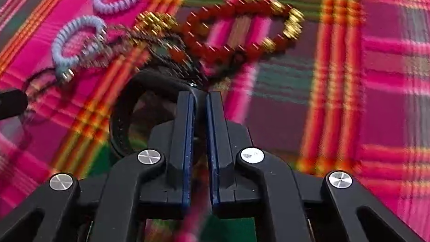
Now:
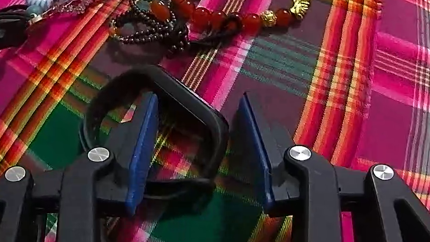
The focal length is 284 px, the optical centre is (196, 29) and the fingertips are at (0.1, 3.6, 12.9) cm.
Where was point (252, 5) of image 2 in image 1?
[253, 36]
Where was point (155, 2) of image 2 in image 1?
[172, 49]
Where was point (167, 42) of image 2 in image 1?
[187, 80]
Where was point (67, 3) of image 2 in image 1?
[92, 59]
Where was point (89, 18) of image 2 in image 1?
[115, 70]
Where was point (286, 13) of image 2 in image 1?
[282, 37]
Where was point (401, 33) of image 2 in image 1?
[387, 33]
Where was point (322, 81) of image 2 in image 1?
[321, 88]
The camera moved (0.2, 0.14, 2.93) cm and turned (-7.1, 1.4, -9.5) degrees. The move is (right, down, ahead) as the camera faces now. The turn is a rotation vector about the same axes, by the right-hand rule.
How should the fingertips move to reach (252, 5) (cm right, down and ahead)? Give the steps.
Match in image 1: (253, 36)
Lens distortion: small
Without the rotation = (253, 36) rotated by (7.1, -1.4, 9.5) degrees = (247, 10)
Parallax in x = 247 - 252 = -5 px, too small to triangulate
Depth by eye ~ 16.7 cm
Right of the camera = (x - centre x) * depth / focal length = (252 - 196) * 16.7 / 284 = 3.3 cm
Down from the camera = (y - centre y) * depth / focal length = (5 - 29) * 16.7 / 284 = -1.4 cm
Offset = (right, down, depth) - fingertips = (3.3, -1.4, 16.7) - (0.1, 3.6, 12.9) = (3.2, -5.0, 3.8) cm
Between the fingers? no
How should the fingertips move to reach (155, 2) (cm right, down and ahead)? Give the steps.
Match in image 1: (172, 49)
Lens distortion: small
Without the rotation = (172, 49) rotated by (7.1, -1.4, 9.5) degrees = (165, 9)
Parallax in x = 165 - 155 = 10 px
Pixels from centre = 165 - 196 = -31 px
Depth = (focal length * move right - pixels from centre * move ahead) / parallax = (284 * 0.2 - (-31) * 2.93) / 10 = (56.8 - (-90.83)) / 10 = 147.63 / 10 = 14.8 cm
Right of the camera = (x - centre x) * depth / focal length = (155 - 196) * 14.8 / 284 = -2.1 cm
Down from the camera = (y - centre y) * depth / focal length = (2 - 29) * 14.8 / 284 = -1.4 cm
Offset = (right, down, depth) - fingertips = (-2.1, -1.4, 14.8) - (0.1, 3.6, 12.9) = (-2.2, -5.0, 1.9) cm
Between the fingers? no
